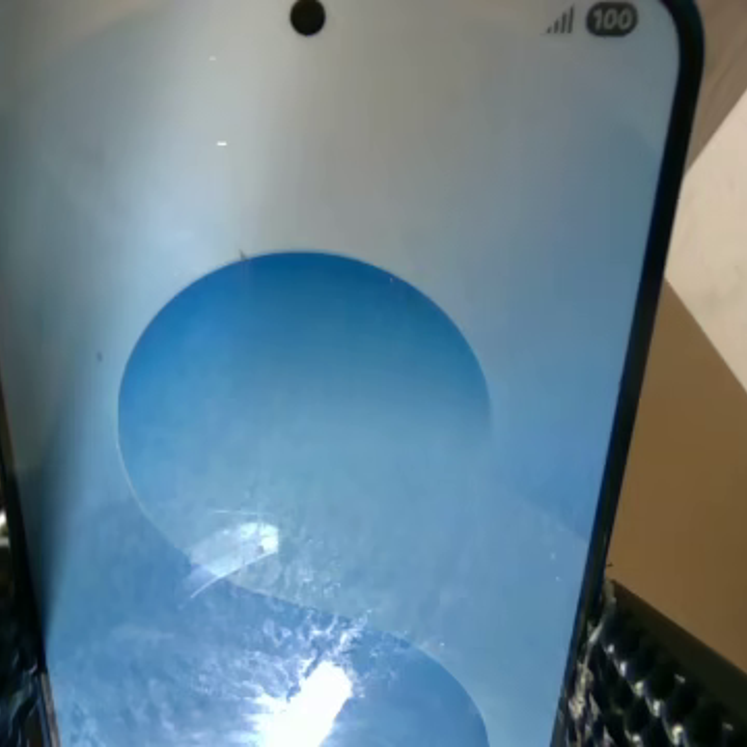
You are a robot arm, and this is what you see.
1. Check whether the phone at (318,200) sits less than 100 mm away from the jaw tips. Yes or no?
yes
